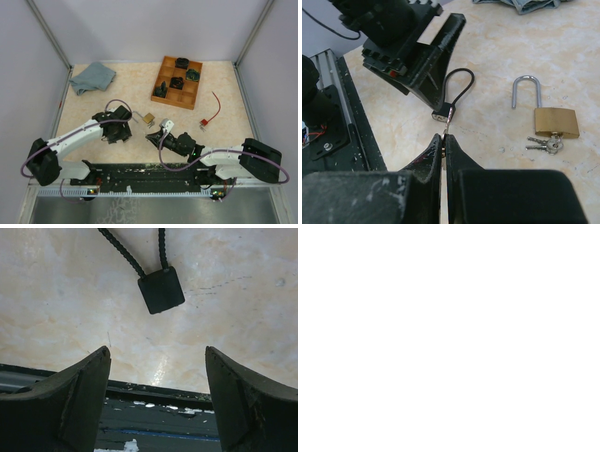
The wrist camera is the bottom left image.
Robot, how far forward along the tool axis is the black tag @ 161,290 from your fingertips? 5.1 centimeters
